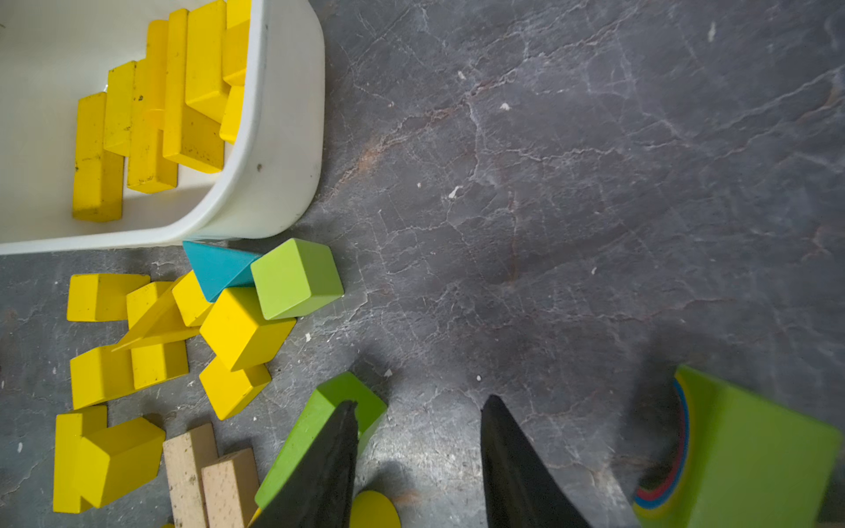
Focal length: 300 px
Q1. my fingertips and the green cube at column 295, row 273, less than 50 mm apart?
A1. No

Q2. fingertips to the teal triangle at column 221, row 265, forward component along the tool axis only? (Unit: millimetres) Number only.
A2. 77

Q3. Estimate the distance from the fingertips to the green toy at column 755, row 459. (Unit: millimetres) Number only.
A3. 101

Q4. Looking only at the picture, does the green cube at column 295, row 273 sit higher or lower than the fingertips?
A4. Higher

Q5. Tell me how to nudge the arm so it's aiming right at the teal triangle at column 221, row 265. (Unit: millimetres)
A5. 106 left and 12 up

